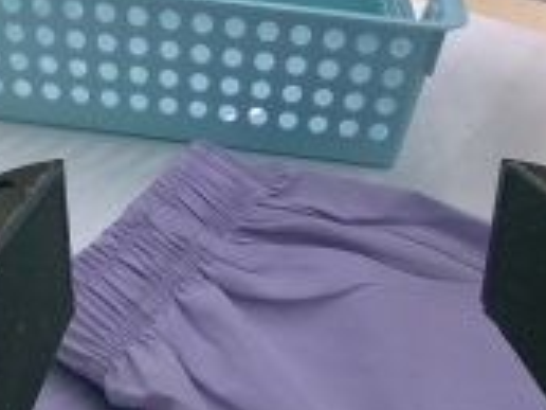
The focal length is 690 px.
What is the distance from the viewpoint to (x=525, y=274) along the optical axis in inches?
4.29

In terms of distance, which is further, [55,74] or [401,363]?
[55,74]

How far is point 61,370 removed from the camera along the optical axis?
0.23 meters

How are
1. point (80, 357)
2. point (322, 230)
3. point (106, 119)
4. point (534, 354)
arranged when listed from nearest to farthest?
point (534, 354) → point (80, 357) → point (322, 230) → point (106, 119)

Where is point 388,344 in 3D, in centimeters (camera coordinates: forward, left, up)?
(25.0, -4.1, -5.0)

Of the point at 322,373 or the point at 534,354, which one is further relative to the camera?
the point at 322,373

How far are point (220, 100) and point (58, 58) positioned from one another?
8.3 cm

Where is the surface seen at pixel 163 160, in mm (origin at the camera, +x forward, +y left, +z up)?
(349, 56, 23)

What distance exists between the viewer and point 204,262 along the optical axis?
0.845 ft

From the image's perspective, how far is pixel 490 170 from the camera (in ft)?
1.24

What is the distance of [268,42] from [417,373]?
0.16 metres

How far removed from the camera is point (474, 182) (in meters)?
0.37

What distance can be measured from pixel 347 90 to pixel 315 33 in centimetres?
3.4

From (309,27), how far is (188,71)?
0.203 ft

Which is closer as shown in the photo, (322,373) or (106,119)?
(322,373)

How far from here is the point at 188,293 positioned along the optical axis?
0.24 m

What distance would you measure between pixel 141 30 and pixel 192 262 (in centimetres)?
12.6

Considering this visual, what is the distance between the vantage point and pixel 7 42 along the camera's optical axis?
0.33 metres

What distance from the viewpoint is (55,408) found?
0.716 feet

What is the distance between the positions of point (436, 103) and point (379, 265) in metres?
0.18

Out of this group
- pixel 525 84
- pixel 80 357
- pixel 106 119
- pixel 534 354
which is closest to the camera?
pixel 534 354

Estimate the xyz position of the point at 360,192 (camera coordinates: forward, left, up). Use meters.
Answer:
(0.311, -0.038, 0.006)

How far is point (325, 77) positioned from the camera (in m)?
0.33
